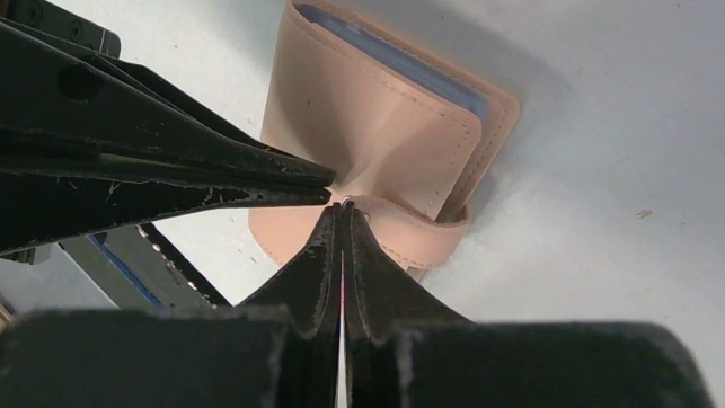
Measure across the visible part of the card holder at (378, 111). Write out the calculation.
Physical size ≈ 7.3 cm
Opposite edges: (270, 84), (474, 188)
Apparent size = √((474 − 270)² + (188 − 84)²) = 229 px
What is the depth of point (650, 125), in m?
0.125
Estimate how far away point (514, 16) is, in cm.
13.0
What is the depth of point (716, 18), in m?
0.107
